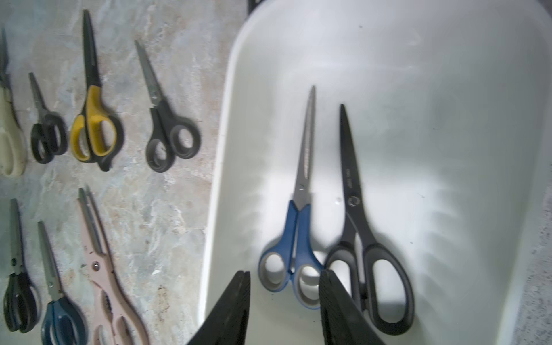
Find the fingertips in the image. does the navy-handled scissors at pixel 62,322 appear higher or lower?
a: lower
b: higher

a: lower

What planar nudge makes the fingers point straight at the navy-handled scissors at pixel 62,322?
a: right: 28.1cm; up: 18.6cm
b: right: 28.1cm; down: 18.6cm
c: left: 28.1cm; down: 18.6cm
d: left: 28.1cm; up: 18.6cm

c: left: 28.1cm; down: 18.6cm

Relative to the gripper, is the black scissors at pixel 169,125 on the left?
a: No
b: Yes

b: Yes

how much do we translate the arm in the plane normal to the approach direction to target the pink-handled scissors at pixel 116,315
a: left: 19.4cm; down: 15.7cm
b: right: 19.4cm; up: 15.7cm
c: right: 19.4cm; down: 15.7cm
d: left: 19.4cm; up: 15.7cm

a: left: 19.4cm; down: 15.7cm

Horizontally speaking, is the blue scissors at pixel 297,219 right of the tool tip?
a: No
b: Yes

b: Yes

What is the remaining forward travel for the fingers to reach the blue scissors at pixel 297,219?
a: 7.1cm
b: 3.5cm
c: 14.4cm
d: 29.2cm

a: 7.1cm

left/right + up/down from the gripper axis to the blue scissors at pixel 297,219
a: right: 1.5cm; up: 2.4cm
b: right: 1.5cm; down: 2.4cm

b: right: 1.5cm; down: 2.4cm

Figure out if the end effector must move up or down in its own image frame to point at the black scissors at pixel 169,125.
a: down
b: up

b: up

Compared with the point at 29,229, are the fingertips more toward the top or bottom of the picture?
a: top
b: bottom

b: bottom

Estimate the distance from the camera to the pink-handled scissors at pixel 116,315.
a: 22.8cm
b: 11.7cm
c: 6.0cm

a: 22.8cm

